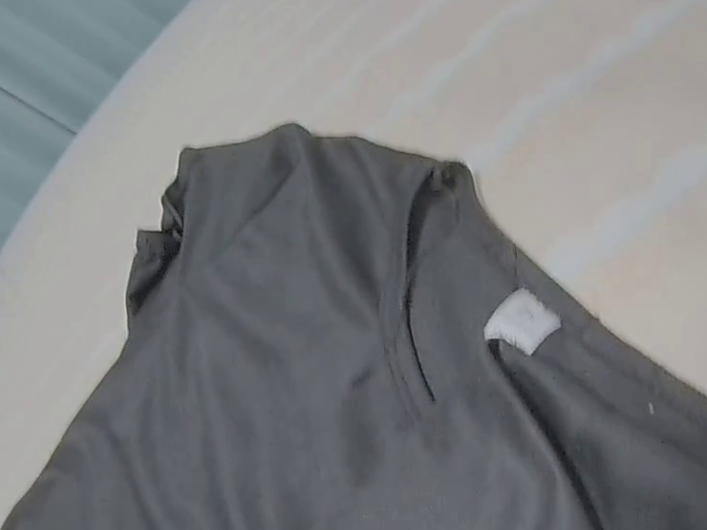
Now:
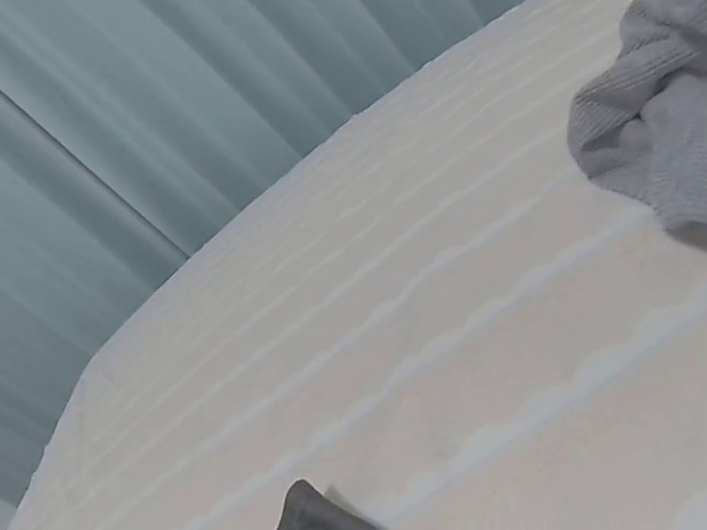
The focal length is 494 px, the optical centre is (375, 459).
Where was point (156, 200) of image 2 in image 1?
[41, 93]
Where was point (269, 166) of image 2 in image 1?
[142, 40]
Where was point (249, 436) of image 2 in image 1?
[157, 174]
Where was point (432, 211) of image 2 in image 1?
[260, 19]
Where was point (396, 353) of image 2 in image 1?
[238, 88]
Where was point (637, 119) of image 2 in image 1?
out of view
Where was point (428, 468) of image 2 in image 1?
[252, 116]
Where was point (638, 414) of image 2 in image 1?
[339, 50]
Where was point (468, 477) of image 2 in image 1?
[270, 108]
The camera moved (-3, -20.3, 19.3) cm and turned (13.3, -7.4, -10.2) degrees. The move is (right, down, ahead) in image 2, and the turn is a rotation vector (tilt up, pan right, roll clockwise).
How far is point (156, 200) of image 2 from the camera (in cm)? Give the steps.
In image 1: (41, 93)
Lens distortion: too large to triangulate
Depth by eye ≈ 116.4 cm
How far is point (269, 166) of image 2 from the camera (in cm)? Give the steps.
In image 1: (142, 40)
Lens distortion: too large to triangulate
Depth by eye ≈ 114.4 cm
